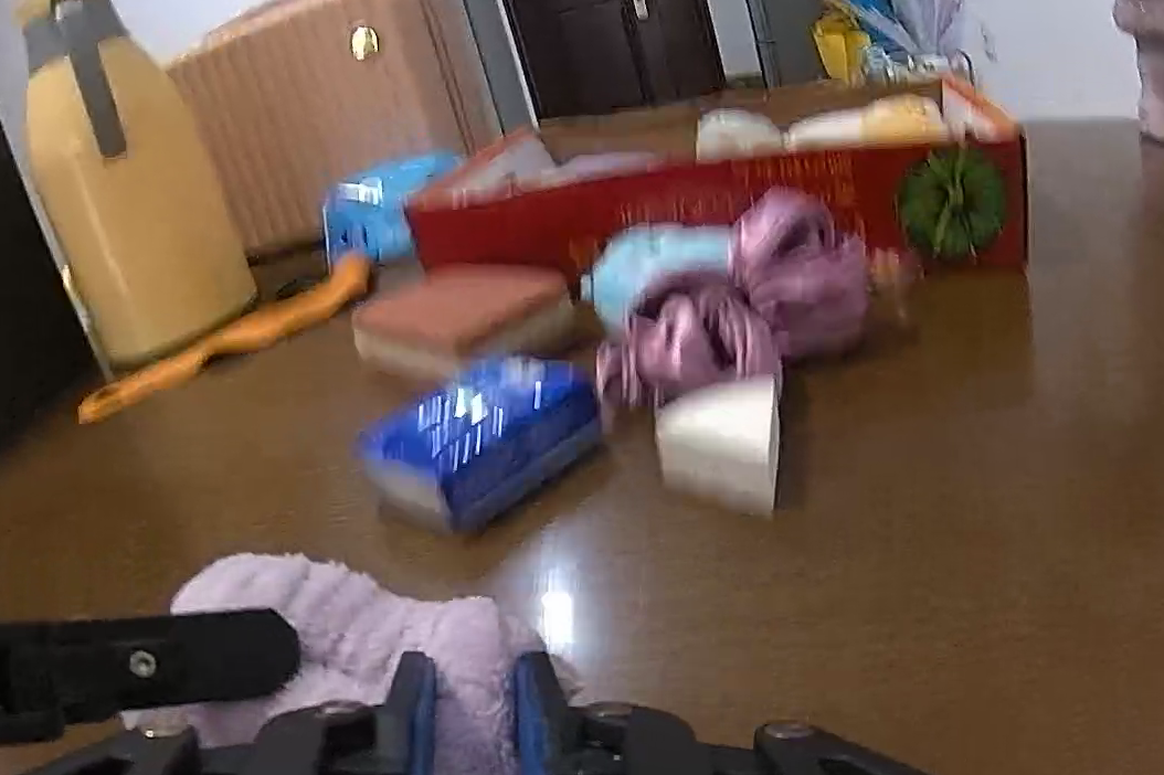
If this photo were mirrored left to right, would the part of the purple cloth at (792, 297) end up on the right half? No
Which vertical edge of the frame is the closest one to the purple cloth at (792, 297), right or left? Right
